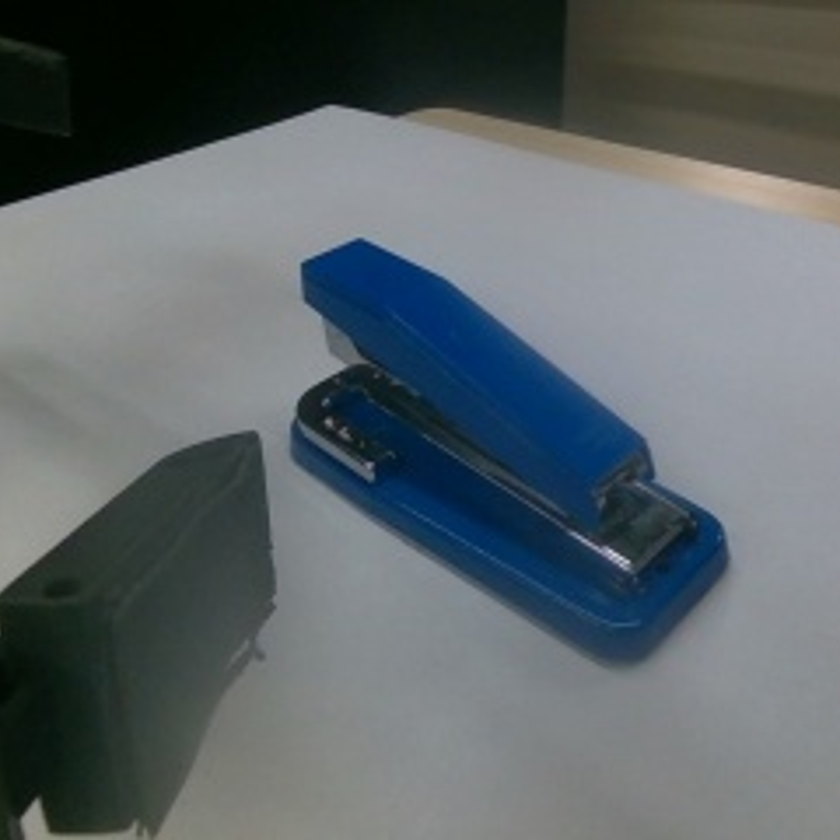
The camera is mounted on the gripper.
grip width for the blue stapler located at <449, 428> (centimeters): 5.6
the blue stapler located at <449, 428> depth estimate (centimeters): 20.4
